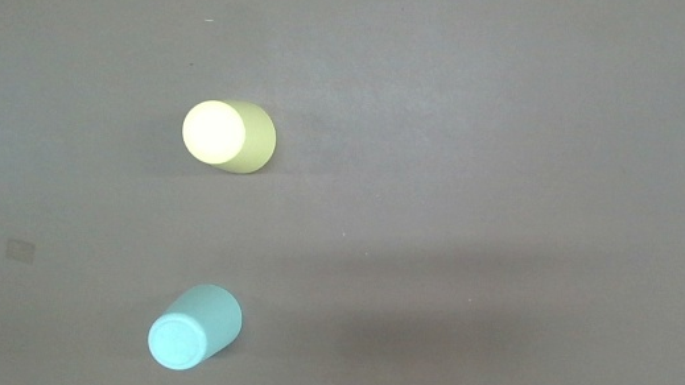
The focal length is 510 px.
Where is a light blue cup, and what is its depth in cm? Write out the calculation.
Position in the image: (202, 321)
Opposite edges: (152, 354), (234, 300)
Apparent size = √((234 − 152)² + (354 − 300)²) = 98 px
True size ≈ 9.6 cm
Distance = focal length × true size / apparent size = 510 × 9.6 / 98 = 50.0 cm
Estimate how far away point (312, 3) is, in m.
0.520
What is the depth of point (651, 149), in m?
0.537
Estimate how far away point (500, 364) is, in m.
0.565
